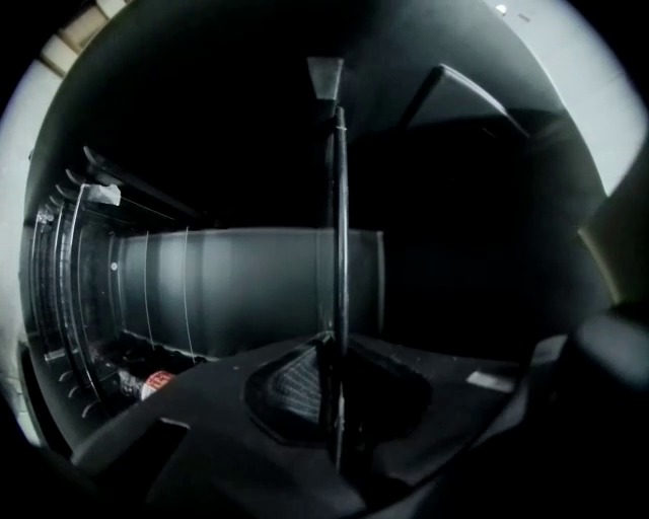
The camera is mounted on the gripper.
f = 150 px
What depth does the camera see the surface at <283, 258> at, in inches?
Around 11.2 in
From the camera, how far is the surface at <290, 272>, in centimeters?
Around 28.3 cm
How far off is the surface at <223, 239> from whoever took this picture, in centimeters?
Around 26.9 cm
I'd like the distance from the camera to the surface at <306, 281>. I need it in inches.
Around 11.2 in
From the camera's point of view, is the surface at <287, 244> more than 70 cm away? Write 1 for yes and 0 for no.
0
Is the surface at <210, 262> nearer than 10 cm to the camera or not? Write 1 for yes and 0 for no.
0
